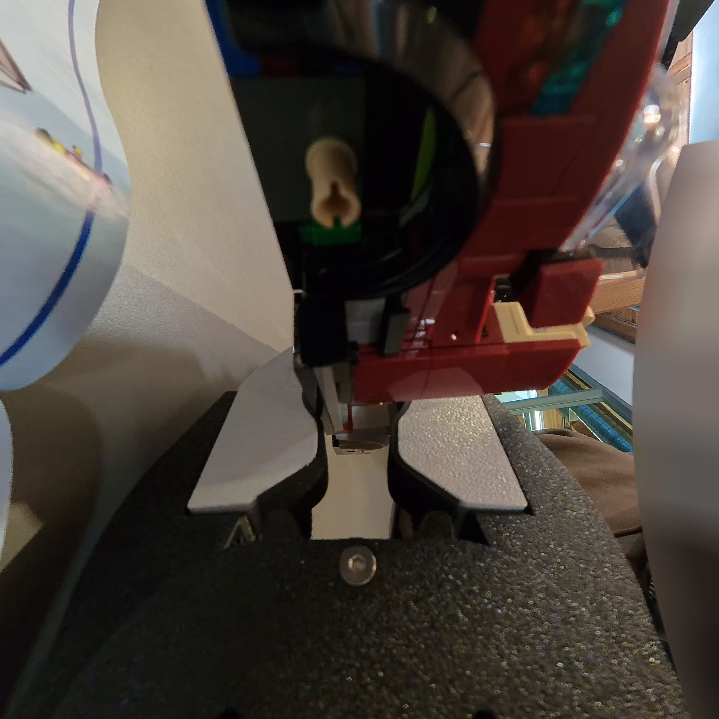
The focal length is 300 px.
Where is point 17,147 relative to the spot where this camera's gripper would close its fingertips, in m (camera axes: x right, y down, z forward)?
(-0.050, -0.022, -0.099)

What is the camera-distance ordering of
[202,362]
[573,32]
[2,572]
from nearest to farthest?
[573,32], [2,572], [202,362]

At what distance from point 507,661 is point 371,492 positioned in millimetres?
264

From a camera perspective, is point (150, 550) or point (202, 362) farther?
point (202, 362)

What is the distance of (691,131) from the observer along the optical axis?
155.2 cm

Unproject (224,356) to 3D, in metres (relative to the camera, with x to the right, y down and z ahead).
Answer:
(-0.058, -0.001, 0.129)

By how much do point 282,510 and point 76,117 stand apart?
8.7cm

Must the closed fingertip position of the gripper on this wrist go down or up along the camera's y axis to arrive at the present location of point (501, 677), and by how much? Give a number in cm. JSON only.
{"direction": "down", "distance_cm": 5.1}

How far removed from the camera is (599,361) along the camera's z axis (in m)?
3.35

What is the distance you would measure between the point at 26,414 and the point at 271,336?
110 millimetres

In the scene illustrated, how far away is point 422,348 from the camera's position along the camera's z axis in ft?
0.23

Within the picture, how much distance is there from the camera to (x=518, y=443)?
0.248 ft

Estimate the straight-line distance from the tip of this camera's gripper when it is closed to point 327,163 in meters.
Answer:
0.10

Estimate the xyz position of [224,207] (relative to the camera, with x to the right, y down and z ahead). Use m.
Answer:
(-0.068, -0.077, 0.153)

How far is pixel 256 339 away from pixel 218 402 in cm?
7.1

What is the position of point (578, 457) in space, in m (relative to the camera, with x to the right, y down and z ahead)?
(0.249, 0.112, 0.344)

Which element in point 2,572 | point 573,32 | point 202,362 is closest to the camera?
point 573,32

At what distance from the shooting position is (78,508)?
70mm

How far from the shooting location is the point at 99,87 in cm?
8.1

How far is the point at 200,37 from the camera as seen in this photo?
0.536 feet

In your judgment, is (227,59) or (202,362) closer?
(227,59)

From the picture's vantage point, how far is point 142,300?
0.10 metres

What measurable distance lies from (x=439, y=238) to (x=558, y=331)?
4.1 cm

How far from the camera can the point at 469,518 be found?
6.2 centimetres

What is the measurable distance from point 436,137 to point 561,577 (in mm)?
74

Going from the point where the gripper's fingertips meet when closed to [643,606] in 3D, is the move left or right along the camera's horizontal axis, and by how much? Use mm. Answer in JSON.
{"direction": "right", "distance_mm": 46}

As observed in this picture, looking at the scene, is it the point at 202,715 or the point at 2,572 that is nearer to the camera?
the point at 202,715
